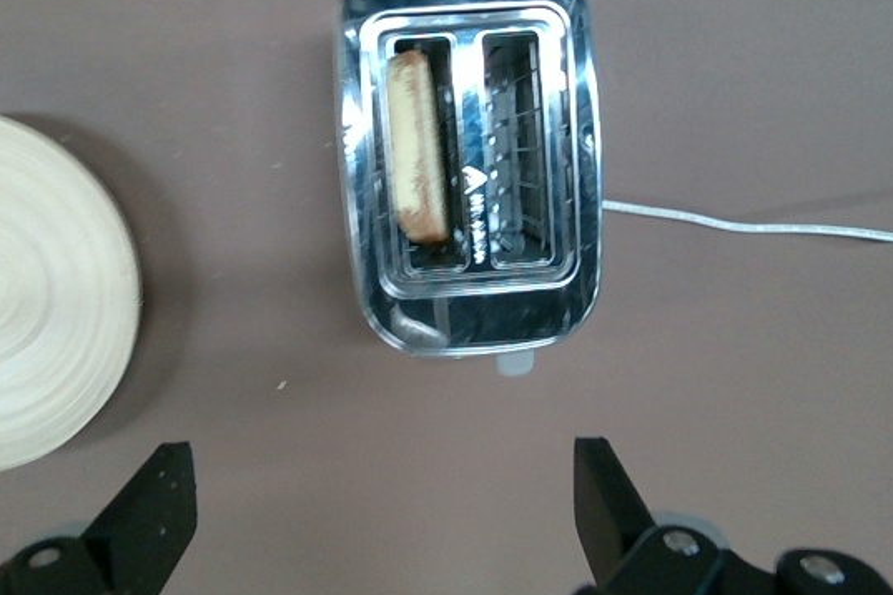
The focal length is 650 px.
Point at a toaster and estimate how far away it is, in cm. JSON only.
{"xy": [466, 165], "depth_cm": 38.0}
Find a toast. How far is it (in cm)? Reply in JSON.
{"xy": [419, 148], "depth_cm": 37.2}
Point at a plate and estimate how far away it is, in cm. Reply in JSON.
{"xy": [0, 290], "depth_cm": 55.1}
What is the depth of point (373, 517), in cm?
58.6
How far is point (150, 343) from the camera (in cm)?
56.8
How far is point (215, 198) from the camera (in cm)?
55.8
